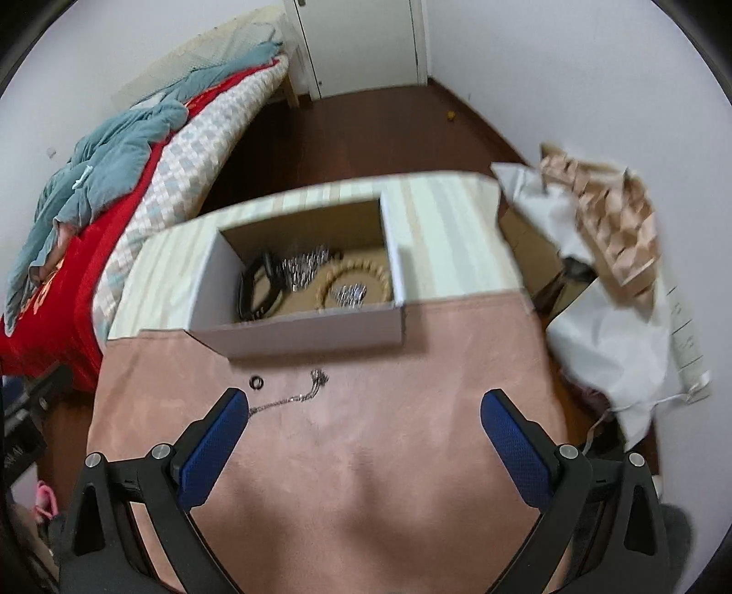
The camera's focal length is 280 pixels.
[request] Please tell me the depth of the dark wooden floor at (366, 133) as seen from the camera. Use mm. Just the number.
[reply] 1319
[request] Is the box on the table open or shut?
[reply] Open
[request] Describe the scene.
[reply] A gripper with two blue-padded fingers is over a table covered by a plain brownish-pink cloth and a pale striped one. An open box on the table holds a dark band, a beaded bracelet and silvery chains, with a small ring and a chain lying in front of it. Behind are a bed with red and blue-green bedding, a dark floor and a white door.
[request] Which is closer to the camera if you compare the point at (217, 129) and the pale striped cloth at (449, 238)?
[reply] pale striped cloth at (449, 238)
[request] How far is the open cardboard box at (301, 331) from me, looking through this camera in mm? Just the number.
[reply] 214
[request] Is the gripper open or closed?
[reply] Open, with fingers apart
